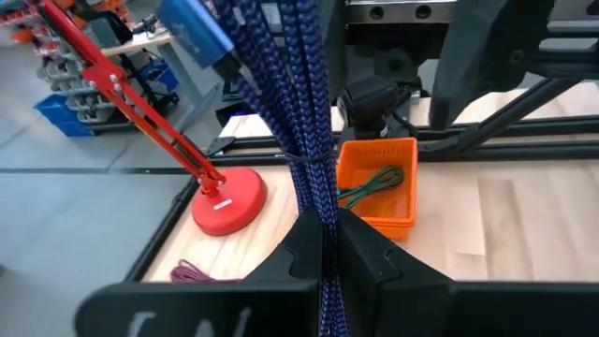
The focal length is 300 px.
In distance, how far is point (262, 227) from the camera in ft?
1.732

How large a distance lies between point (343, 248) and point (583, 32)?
14.7cm

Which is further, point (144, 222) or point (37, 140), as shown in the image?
point (37, 140)

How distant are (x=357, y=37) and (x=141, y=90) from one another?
3145 mm

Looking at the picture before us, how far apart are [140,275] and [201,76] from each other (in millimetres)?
3213

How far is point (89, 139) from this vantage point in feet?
10.506

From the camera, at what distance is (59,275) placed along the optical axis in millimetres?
1895

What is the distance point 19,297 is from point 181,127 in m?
1.606

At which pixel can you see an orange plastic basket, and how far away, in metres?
(376,183), 0.474 metres

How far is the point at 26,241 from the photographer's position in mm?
2252

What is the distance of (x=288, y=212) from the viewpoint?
534 millimetres

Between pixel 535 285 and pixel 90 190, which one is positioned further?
pixel 90 190

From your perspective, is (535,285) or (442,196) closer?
(535,285)

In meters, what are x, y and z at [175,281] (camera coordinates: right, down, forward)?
(-0.208, 0.181, 0.496)

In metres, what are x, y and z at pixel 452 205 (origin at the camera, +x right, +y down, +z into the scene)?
(0.222, 0.051, 0.446)

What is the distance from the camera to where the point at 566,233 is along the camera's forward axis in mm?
372

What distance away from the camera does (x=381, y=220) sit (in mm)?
383

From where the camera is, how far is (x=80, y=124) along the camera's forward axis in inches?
124.52
